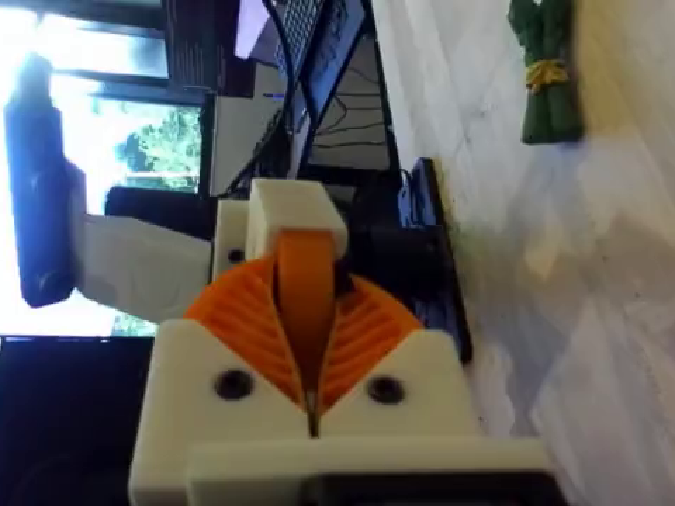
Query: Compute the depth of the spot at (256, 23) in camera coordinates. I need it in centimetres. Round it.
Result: About 179 centimetres from the camera.
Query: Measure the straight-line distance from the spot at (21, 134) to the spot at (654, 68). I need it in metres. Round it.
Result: Looks like 0.31 metres.
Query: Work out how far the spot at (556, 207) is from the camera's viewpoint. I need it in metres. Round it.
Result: 0.31 metres or so.
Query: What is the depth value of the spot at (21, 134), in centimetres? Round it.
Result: That's 26 centimetres.
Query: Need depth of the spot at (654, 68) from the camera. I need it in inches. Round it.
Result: The spot at (654, 68) sits about 10 inches away.
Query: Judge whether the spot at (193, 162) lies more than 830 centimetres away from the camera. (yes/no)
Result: No.
